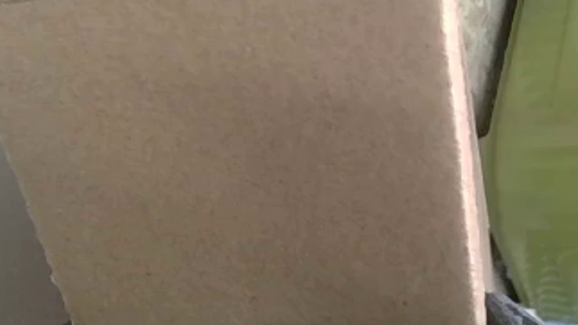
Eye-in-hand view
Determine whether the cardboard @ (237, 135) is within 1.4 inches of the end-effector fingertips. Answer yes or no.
No.

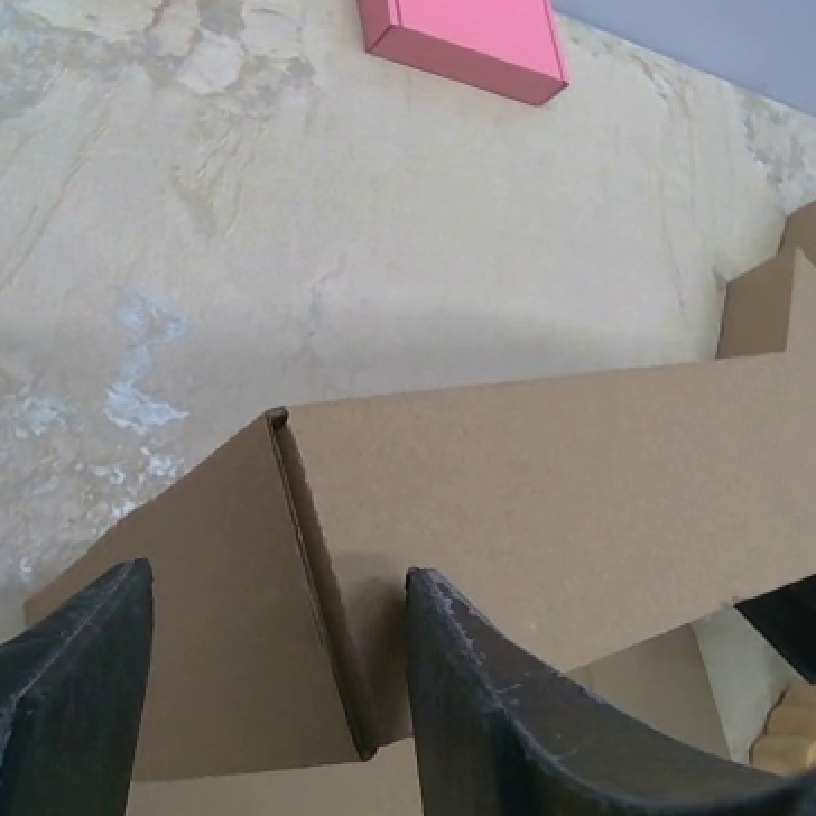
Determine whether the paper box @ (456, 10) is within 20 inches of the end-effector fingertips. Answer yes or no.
Yes.

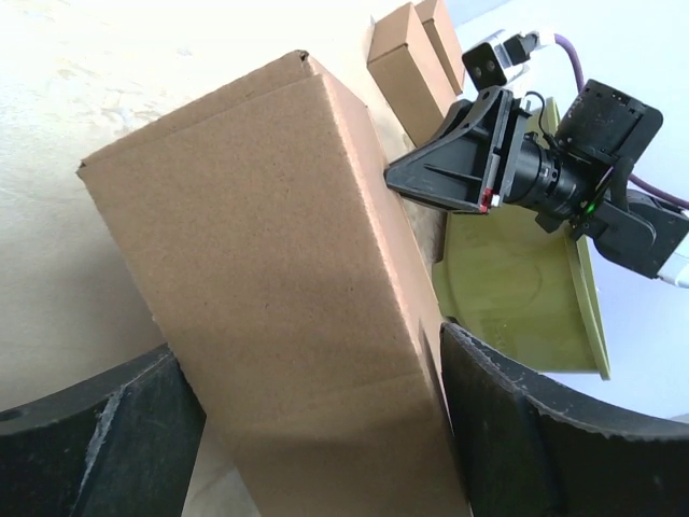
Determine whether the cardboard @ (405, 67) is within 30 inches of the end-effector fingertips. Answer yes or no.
Yes.

